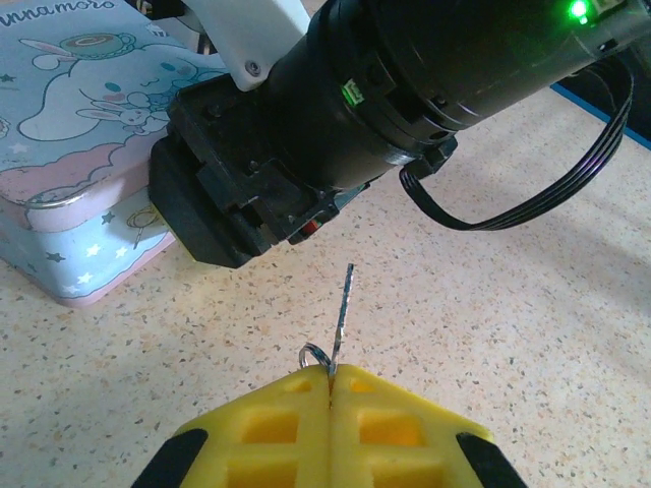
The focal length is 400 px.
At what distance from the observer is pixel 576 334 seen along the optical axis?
0.274m

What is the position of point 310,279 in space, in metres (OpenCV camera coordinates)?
(-0.009, 0.022, 0.241)

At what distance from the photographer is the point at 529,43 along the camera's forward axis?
87mm

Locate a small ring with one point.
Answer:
(314, 356)

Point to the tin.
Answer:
(71, 154)

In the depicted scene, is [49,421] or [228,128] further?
[49,421]

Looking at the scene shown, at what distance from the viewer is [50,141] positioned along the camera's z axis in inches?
6.07

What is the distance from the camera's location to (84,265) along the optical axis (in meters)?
0.171

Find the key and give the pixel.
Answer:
(344,306)

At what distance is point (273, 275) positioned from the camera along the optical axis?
23.5 centimetres

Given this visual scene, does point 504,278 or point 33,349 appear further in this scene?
point 504,278

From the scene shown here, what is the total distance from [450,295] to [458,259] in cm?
3.6

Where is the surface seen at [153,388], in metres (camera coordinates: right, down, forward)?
(-0.078, 0.066, 0.178)

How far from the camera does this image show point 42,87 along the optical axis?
0.171 meters

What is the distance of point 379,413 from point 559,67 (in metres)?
0.087

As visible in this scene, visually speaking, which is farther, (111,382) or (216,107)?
(111,382)

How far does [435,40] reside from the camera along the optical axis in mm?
96

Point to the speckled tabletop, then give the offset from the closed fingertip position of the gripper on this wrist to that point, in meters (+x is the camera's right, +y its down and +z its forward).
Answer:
(529, 306), offset (0.143, 0.010, 0.185)

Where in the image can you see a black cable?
[570,173]

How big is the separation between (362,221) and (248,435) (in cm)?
22.5

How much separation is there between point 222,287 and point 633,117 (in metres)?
0.665

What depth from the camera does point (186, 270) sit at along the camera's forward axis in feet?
0.724
